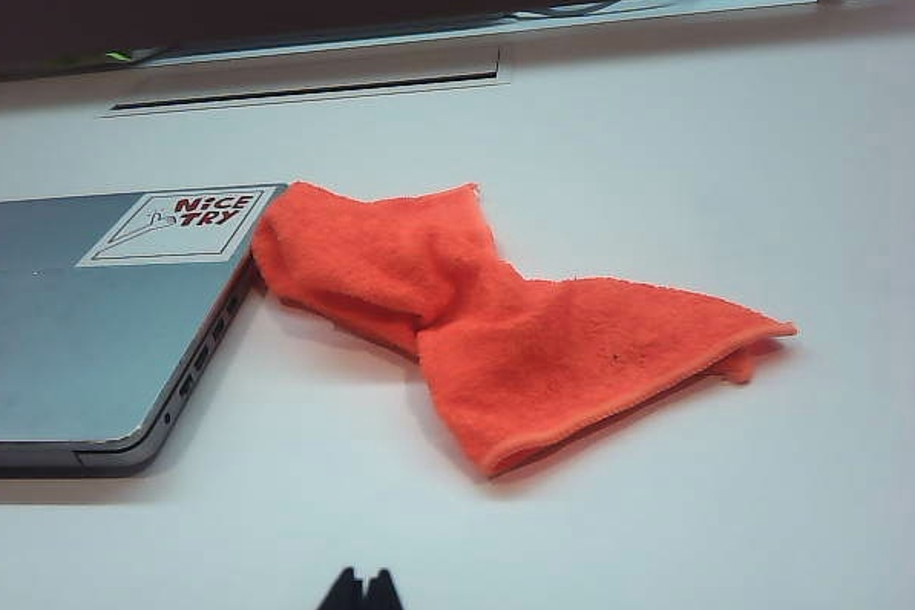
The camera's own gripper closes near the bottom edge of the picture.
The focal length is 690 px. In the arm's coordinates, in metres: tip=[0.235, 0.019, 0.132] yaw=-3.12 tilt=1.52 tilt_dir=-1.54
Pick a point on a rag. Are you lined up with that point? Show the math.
Rag: pixel (485, 313)
Where the gripper would land if it went straight down: below the image
Error right in the image ≈ 0.018 m
Error up in the image ≈ 0.191 m
Image right, in the arm's axes = (cos(yaw), sin(yaw)) = (cos(-3.12), sin(-3.12)) = (-1.000, -0.022)
Image up, in the arm's axes = (-sin(yaw), cos(yaw)) = (0.022, -1.000)
Move = error right × image right + error up × image up = 0.018 × (-1.000, -0.022) + 0.191 × (0.022, -1.000) = (-0.014, -0.191) m
New position = tip + move = (0.235, 0.019) + (-0.014, -0.191) = (0.221, -0.172) m
Length of the move = √((-0.014)² + (-0.191)²) = 0.192 m
Lined up (within 0.02 m)? 0.192 ≥ 0.02, so no
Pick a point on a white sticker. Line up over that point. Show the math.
White sticker: pixel (180, 226)
Where the gripper would land if it went straight down: below the image
Error right in the image ≈ -0.157 m
Error up in the image ≈ 0.312 m
Image right, in the arm's axes = (cos(yaw), sin(yaw)) = (cos(-3.12), sin(-3.12)) = (-1.000, -0.022)
Image up, in the arm's axes = (-sin(yaw), cos(yaw)) = (0.022, -1.000)
Move = error right × image right + error up × image up = -0.157 × (-1.000, -0.022) + 0.312 × (0.022, -1.000) = (0.164, -0.309) m
New position = tip + move = (0.235, 0.019) + (0.164, -0.309) = (0.399, -0.290) m
Length of the move = √(0.164² + (-0.309)²) = 0.350 m
Lined up before moving (within 0.02 m)? 0.350 ≥ 0.02, so no
